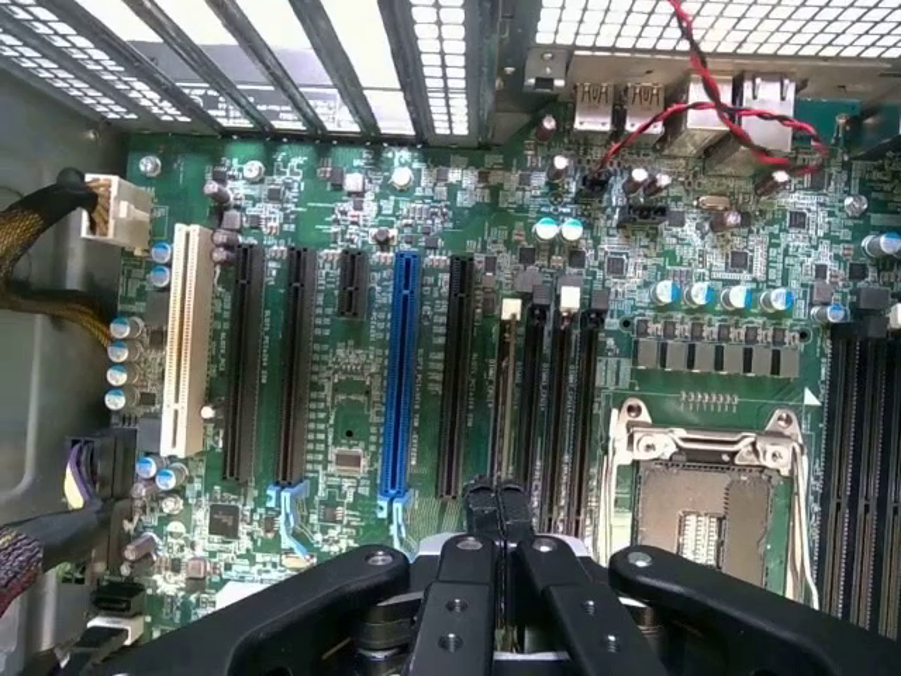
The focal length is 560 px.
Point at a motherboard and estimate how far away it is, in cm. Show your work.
Location: (363, 327)
Opposite edges: (112, 383), (830, 347)
Size in the image = sqrt((830 - 112)^2 + (383 - 347)^2) = 719 px
Real size: about 27.1 cm
Depth = focal length * real size / size in the image = 560 * 27.1 / 719 = 21.1 cm
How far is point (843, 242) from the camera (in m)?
0.206
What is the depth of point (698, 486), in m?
0.206
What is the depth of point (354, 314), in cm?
20.6
